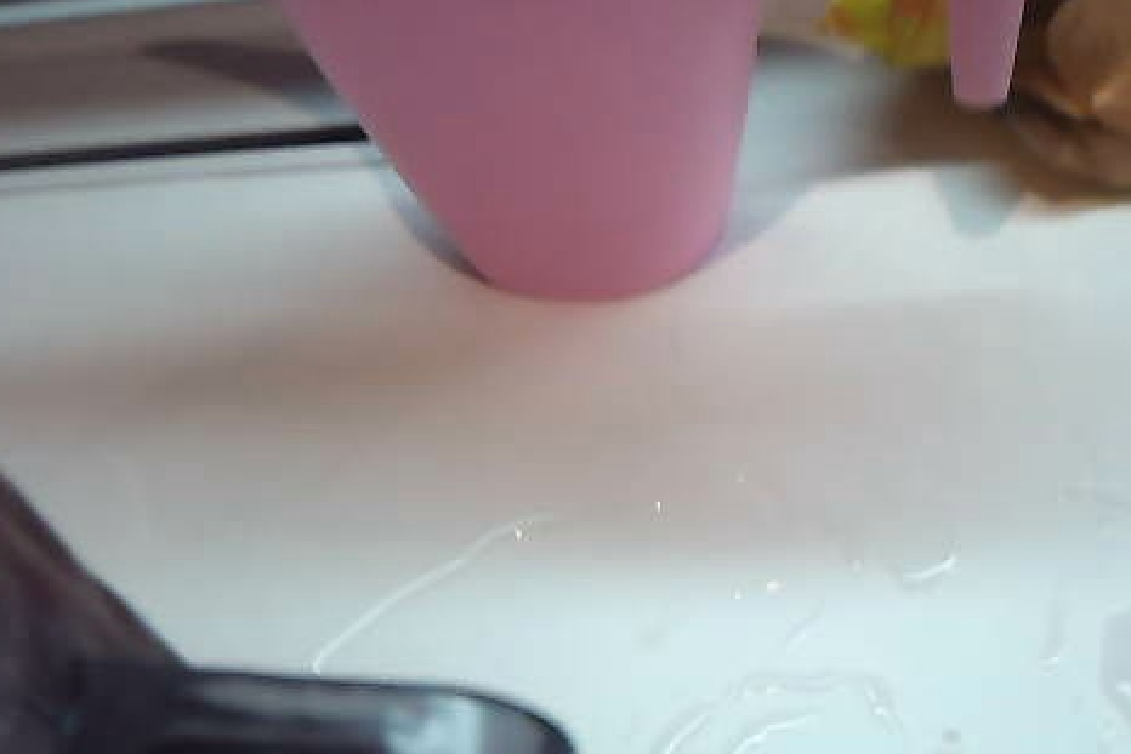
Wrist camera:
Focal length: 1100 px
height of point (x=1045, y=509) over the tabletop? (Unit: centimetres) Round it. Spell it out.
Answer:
Zero centimetres
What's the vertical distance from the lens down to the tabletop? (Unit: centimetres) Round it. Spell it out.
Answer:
Nineteen centimetres
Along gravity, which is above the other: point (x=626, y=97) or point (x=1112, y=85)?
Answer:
Point (x=626, y=97)
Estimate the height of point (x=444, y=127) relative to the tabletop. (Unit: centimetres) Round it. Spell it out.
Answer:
Six centimetres
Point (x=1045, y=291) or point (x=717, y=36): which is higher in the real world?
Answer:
Point (x=717, y=36)
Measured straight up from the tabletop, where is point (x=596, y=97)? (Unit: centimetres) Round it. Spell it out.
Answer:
Seven centimetres
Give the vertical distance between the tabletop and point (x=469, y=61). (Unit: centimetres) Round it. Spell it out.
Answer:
Eight centimetres
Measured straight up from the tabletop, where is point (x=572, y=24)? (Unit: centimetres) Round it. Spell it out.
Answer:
Eight centimetres
